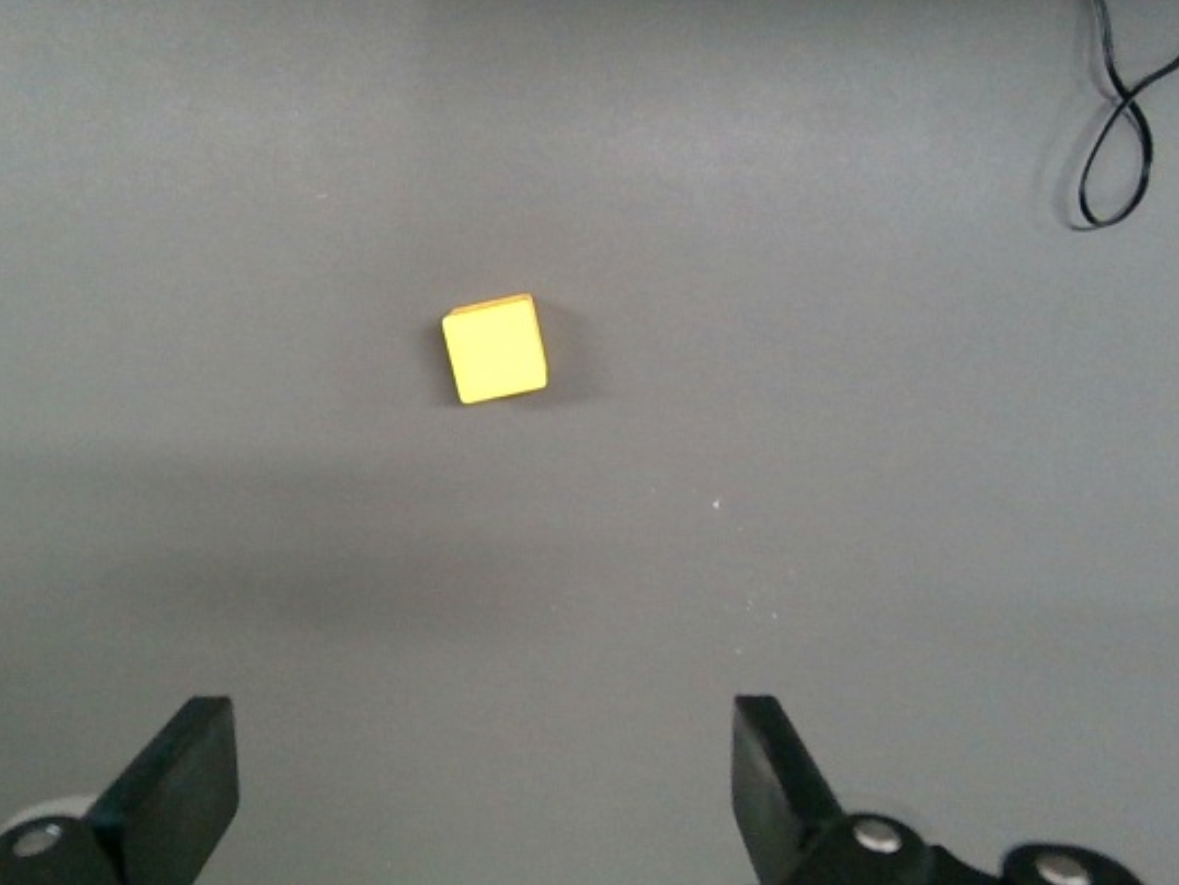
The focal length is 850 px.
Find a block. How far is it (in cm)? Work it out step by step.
Location: (496, 351)
Endpoints: (484, 300), (506, 396)
Span in pixels = sqrt((506 - 484)^2 + (396 - 300)^2) = 98 px
Physical span ≈ 5.5 cm
Depth = focal length * physical span / span in pixels = 850 * 5.5 / 98 = 47.7 cm
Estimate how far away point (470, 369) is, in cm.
47.6
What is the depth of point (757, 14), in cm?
48.2
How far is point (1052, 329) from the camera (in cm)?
51.6
